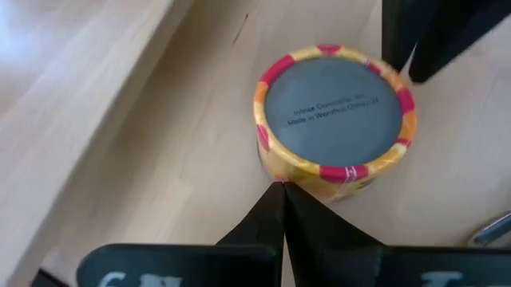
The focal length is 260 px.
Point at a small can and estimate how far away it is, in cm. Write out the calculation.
Location: (334, 106)
Opposite edges: (282, 58), (375, 177)
Apparent size = √((375 − 282)² + (177 − 58)²) = 151 px
True size ≈ 5.8 cm
Distance from the camera = focal length × true size ÷ apparent size = 260 × 5.8 ÷ 151 = 10.0 cm
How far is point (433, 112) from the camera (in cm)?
13.7
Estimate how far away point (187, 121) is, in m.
0.143
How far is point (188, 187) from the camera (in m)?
0.136
